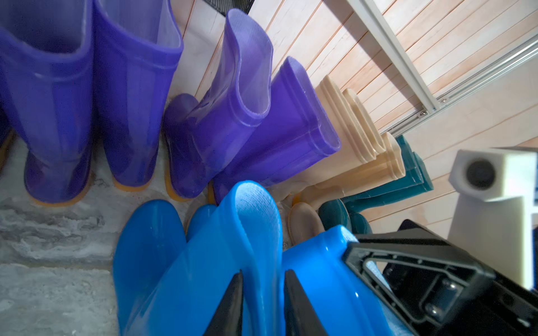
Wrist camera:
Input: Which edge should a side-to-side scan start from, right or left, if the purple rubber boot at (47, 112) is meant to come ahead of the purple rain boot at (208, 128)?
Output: left
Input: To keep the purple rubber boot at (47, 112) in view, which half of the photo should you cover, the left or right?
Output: right
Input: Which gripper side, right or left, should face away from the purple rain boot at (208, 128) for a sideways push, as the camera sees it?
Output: right
